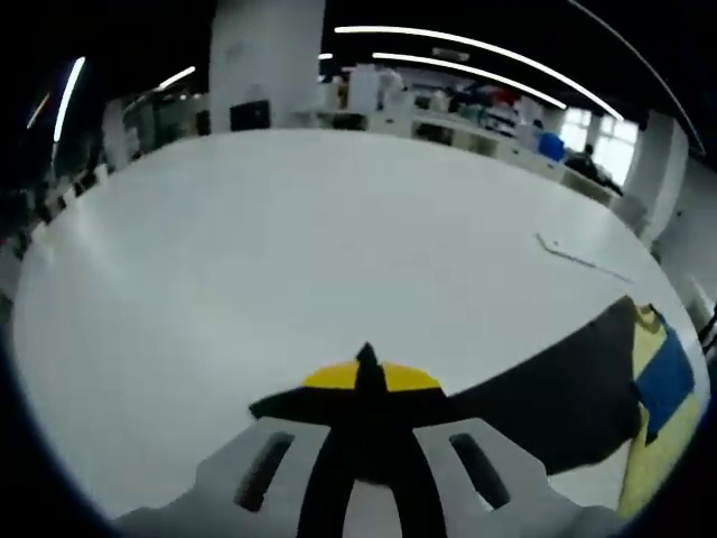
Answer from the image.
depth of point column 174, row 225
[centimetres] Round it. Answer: about 26 centimetres
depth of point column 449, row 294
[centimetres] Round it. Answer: about 20 centimetres
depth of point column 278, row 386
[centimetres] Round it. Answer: about 13 centimetres
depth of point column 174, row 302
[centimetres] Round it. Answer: about 16 centimetres
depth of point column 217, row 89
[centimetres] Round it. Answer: about 162 centimetres
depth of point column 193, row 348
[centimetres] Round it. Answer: about 13 centimetres
